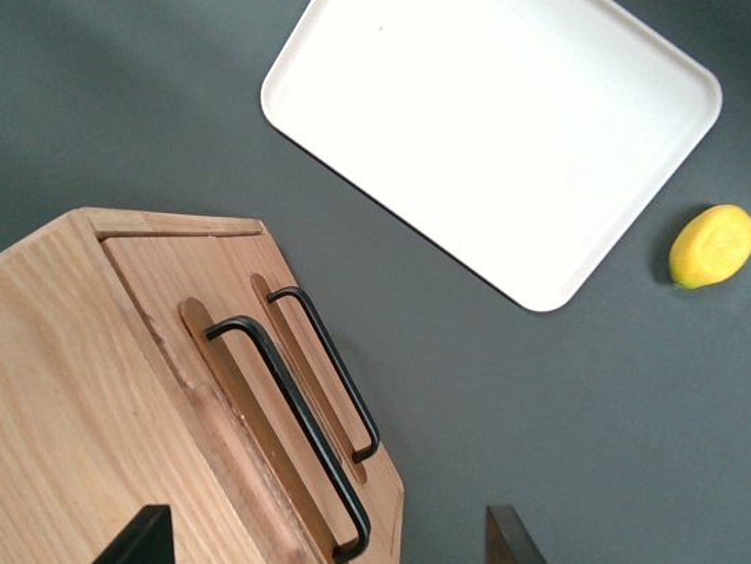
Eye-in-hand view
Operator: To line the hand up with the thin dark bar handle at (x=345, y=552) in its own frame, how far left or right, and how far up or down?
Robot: right 0.2cm, down 9.9cm
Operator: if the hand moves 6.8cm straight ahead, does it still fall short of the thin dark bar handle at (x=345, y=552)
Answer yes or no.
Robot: yes
